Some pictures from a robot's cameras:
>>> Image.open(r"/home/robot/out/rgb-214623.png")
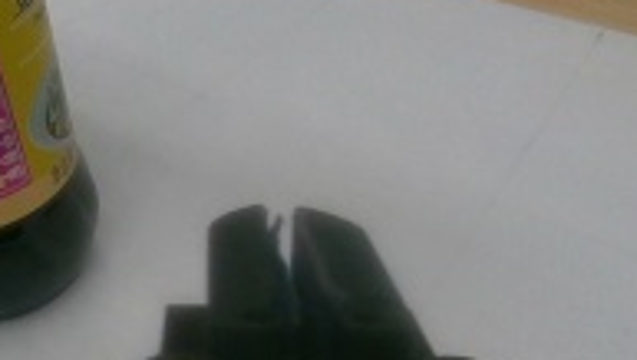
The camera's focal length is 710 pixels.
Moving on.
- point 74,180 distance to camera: 7.4 inches.
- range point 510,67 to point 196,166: 5.9 inches.
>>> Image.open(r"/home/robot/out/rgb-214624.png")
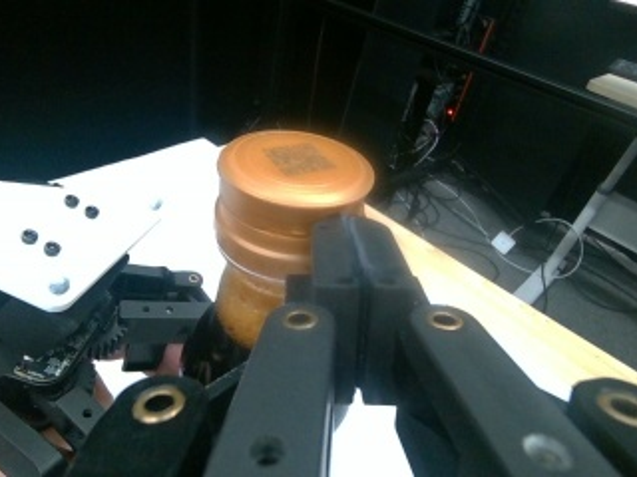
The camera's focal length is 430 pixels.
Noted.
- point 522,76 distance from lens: 36.0 inches.
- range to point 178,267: 15.5 inches.
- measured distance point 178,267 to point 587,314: 59.8 inches.
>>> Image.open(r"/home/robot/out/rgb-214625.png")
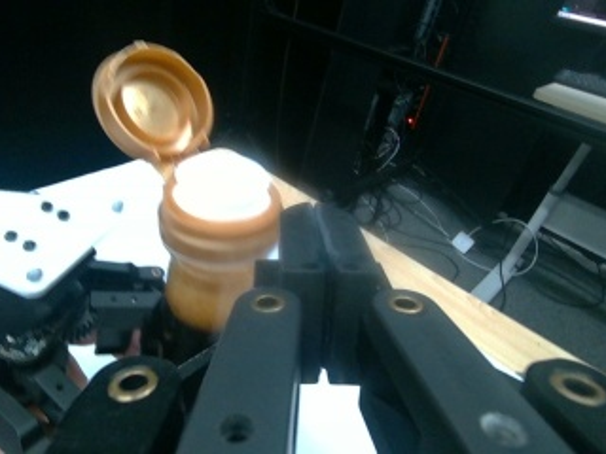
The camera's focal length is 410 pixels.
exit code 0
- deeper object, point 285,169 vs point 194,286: Point 285,169.
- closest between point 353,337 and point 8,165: Point 353,337.
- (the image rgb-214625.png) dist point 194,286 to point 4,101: 42.3 inches.
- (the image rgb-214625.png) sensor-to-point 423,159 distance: 76.1 inches.
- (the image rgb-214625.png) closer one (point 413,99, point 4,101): Point 4,101.
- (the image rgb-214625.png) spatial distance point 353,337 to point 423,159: 77.2 inches.
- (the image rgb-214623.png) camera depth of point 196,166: 10.0 inches.
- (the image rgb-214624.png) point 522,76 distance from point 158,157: 30.6 inches.
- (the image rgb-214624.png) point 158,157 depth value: 20.9 inches.
